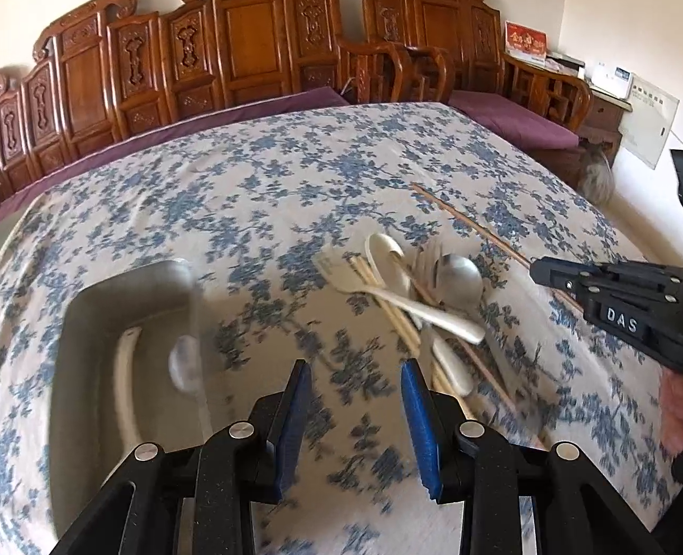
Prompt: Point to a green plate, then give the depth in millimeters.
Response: The camera can't see the green plate from here.

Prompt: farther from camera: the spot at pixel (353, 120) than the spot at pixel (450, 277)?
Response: yes

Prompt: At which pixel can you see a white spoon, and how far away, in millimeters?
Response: (123, 383), 181 mm

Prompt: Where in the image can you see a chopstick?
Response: (470, 223)

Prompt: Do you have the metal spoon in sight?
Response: yes

